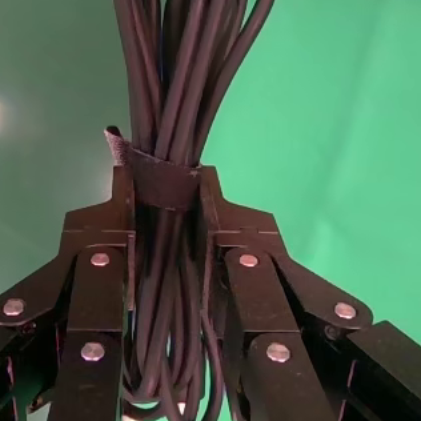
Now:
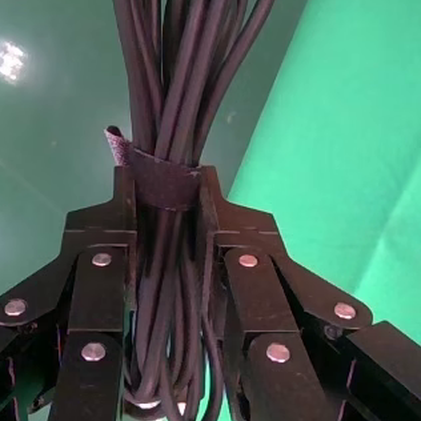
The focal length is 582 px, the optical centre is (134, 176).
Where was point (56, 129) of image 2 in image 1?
[30, 173]
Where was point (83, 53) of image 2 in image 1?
[49, 98]
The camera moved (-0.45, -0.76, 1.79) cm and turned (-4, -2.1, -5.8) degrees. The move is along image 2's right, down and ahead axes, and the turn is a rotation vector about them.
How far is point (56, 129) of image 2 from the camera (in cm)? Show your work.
Match in image 1: (30, 173)
Lens distortion: small
Without the rotation = (30, 173) rotated by (4, 2.1, 5.8) degrees = (54, 123)
Parallax in y = 123 − 129 = -6 px, too small to triangulate
Estimated depth ≈ 57.2 cm
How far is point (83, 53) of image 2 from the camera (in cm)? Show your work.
Match in image 1: (49, 98)
Lens distortion: small
Without the rotation = (49, 98) rotated by (4, 2.1, 5.8) degrees = (80, 49)
Parallax in y = 49 − 53 = -4 px, too small to triangulate
Estimated depth ≈ 54.1 cm
